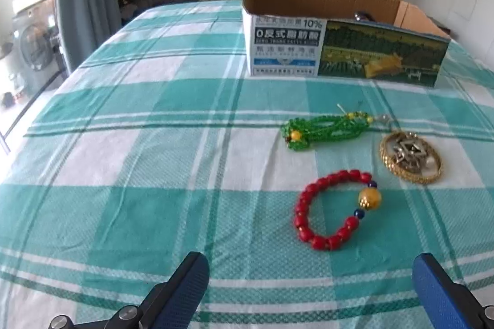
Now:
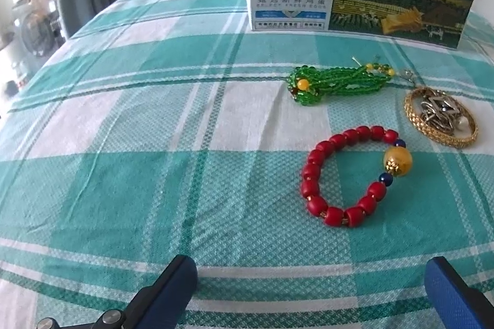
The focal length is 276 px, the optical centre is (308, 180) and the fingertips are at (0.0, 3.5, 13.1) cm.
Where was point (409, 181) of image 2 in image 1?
[378, 214]
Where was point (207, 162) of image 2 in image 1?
[220, 199]
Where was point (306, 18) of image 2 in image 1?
[298, 65]
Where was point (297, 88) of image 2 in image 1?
[290, 137]
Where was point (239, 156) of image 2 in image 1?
[245, 195]
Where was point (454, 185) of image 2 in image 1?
[417, 216]
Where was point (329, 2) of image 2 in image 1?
[318, 51]
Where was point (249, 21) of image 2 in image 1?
[248, 66]
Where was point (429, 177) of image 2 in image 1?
[395, 210]
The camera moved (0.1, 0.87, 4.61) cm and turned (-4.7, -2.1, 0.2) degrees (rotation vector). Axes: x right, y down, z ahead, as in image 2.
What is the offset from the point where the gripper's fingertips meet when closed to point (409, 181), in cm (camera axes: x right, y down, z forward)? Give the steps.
Match in image 1: (378, 214)
Lens distortion: too large to triangulate
Depth by eye ~ 15.6 cm
Right of the camera ~ 6.0 cm
Down from the camera ~ 0.1 cm
Offset = (right, down, depth) - fingertips = (6.0, 0.1, 15.6) - (0.0, 3.5, 13.1) = (6.0, -3.4, 2.5) cm
Would closing now pinch that exact spot? no
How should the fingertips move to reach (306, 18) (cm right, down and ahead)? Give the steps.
Match in image 1: (298, 65)
Lens distortion: too large to triangulate
Depth by eye ~ 26.2 cm
Right of the camera ~ -0.3 cm
Down from the camera ~ -17.6 cm
Offset = (right, down, depth) - fingertips = (-0.3, -17.6, 26.2) - (0.0, 3.5, 13.1) = (-0.3, -21.1, 13.1) cm
Would closing now pinch that exact spot? no
